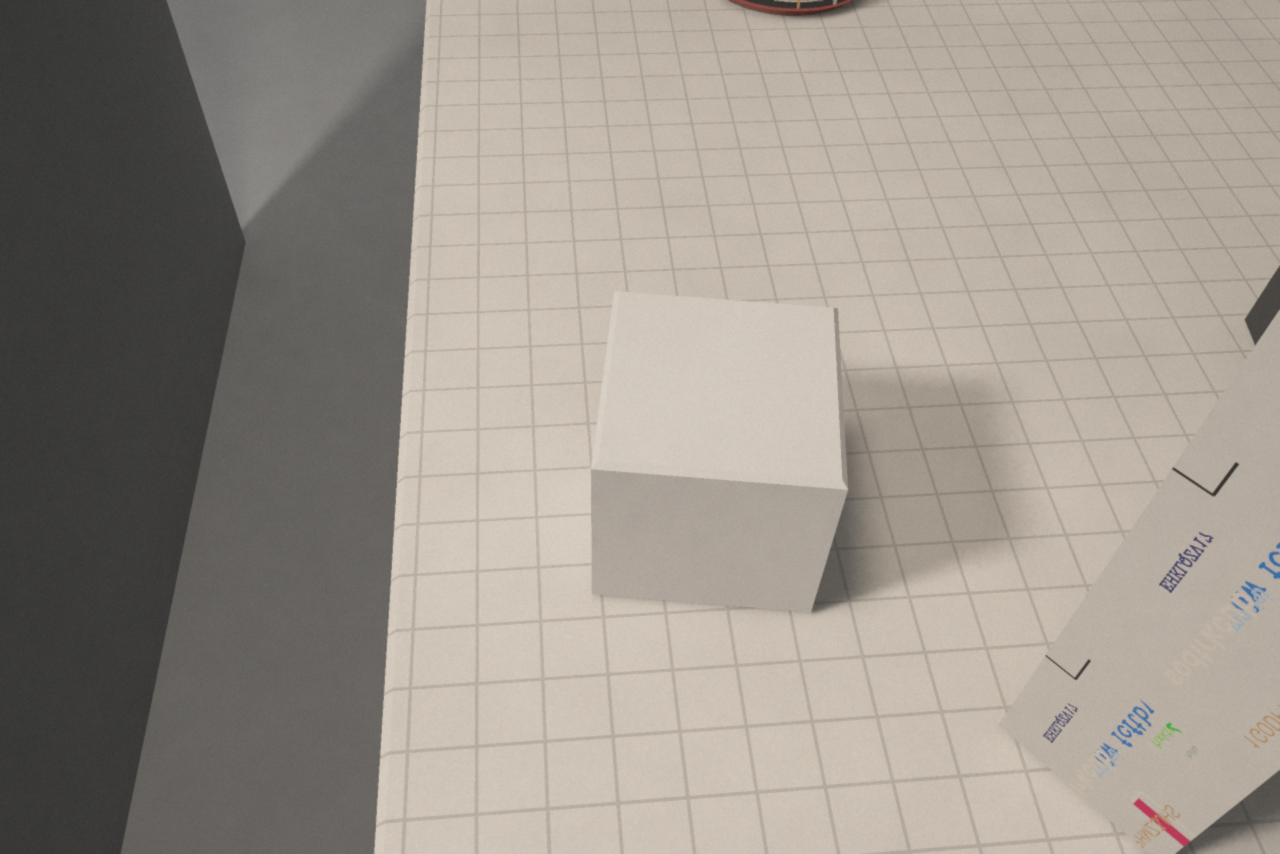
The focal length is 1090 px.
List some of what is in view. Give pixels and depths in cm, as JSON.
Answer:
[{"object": "block", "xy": [717, 452], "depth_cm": 19.6}]

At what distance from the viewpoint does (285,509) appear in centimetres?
116.8

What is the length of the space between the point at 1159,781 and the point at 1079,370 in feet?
0.39

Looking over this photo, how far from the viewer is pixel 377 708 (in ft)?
3.38

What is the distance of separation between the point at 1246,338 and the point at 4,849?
81.5 centimetres

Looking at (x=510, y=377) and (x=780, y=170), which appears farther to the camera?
(x=780, y=170)

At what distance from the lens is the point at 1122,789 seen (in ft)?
0.64

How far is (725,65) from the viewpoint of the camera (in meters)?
0.36

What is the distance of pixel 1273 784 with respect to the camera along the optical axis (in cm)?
20.8

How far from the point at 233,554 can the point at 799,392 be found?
3.408 feet

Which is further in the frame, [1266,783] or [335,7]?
[335,7]

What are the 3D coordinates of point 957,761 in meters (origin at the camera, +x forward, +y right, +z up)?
(0.209, 0.061, -0.064)

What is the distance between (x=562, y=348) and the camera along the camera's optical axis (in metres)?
0.27

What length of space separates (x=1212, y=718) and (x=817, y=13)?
28.2 cm

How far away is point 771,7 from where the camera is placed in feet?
1.21

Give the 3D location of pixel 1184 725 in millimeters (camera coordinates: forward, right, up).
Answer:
(173, 86, -47)

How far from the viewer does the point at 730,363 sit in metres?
0.21
